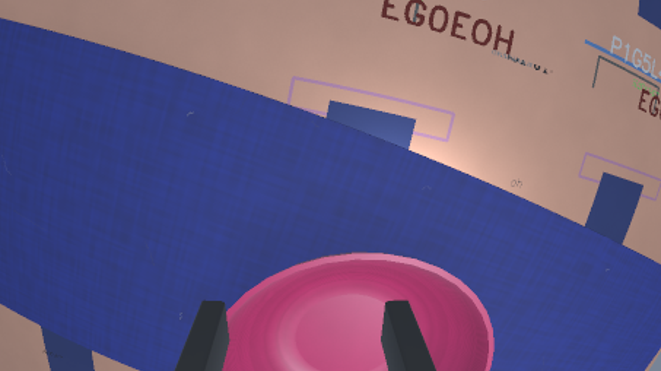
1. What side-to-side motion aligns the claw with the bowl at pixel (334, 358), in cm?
right: 1.8 centimetres
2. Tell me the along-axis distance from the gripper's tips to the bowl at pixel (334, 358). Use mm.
about 60 millimetres
